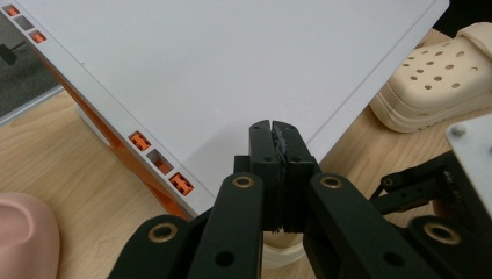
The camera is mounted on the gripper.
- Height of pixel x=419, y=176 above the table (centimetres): 11.7
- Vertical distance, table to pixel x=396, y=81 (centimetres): 6.0
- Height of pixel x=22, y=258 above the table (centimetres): 4.2
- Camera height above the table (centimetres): 26.9
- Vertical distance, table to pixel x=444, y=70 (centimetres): 6.9
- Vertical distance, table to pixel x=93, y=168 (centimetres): 0.0
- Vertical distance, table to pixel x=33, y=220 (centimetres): 3.6
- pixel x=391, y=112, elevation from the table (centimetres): 3.3
